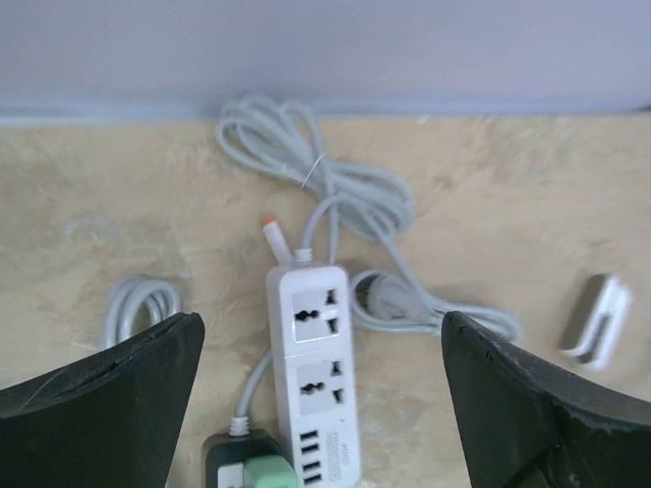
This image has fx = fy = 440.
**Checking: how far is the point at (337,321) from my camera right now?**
About 29.8 centimeters.

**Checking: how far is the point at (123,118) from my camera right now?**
About 33.8 centimeters.

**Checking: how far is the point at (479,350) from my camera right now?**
About 10.9 centimeters.

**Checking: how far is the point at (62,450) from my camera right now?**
About 7.5 centimeters.

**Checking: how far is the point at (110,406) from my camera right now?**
About 9.0 centimeters.

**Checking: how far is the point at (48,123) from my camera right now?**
About 31.9 centimeters.

